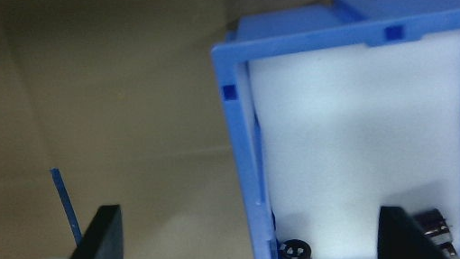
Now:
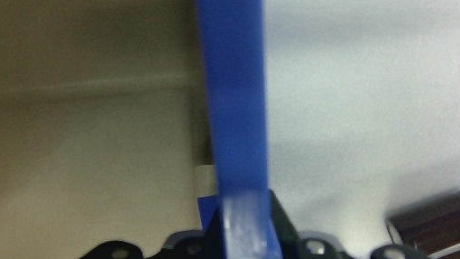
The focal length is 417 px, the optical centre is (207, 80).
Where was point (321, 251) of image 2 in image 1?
on the gripper
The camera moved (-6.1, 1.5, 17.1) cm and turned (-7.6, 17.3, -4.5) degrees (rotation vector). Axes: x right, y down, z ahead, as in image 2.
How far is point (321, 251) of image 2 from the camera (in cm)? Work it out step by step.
Match in image 1: it moves with the camera, so can't triangulate
Depth ≈ 10.9 cm
